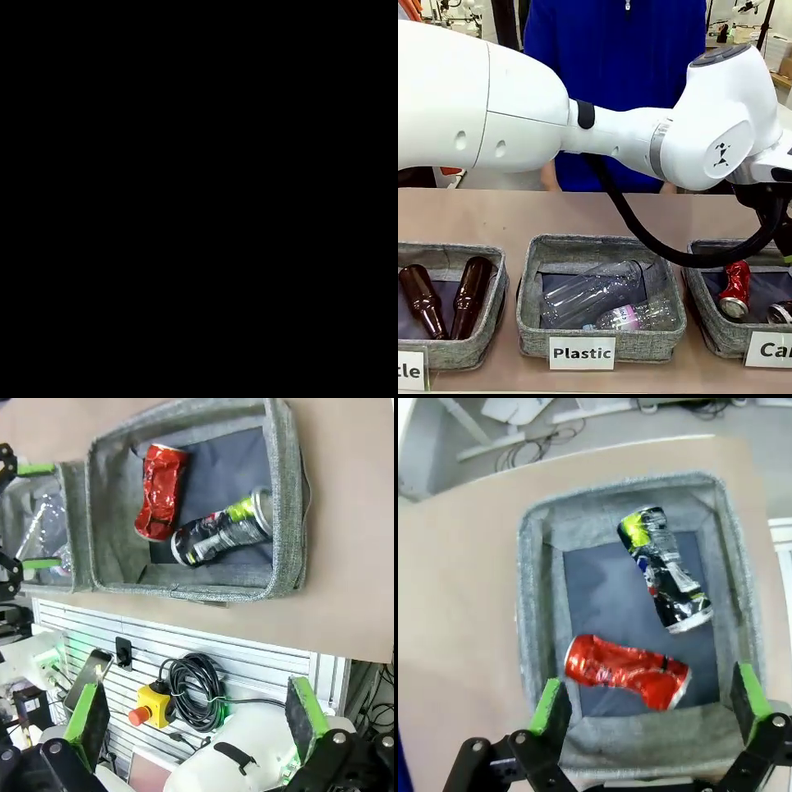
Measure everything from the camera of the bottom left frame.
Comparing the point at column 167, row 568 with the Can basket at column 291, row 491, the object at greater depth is the point at column 167, row 568.
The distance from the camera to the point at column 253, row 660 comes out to 22.8 in.
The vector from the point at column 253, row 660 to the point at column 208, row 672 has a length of 3.7 in.
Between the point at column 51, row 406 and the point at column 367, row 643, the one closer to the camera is the point at column 367, row 643.
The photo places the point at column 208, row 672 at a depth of 24.5 in.
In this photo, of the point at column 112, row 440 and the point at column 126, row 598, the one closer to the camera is the point at column 112, row 440.
